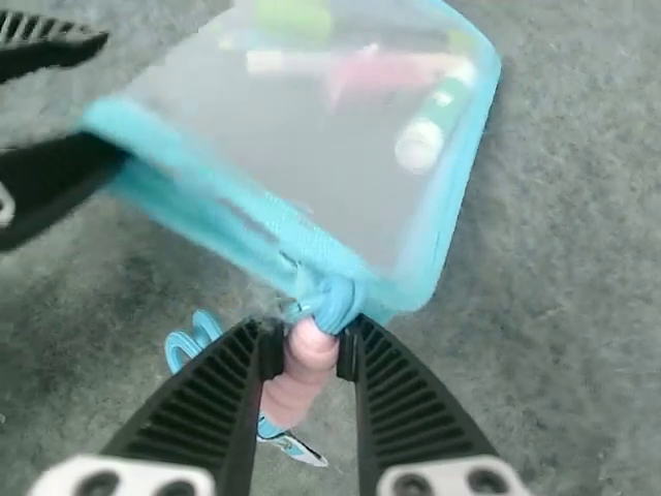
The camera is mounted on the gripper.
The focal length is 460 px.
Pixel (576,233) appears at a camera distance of 11.2 in.
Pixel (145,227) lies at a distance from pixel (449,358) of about 7.3 in.
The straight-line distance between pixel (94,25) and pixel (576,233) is 12.1 in.
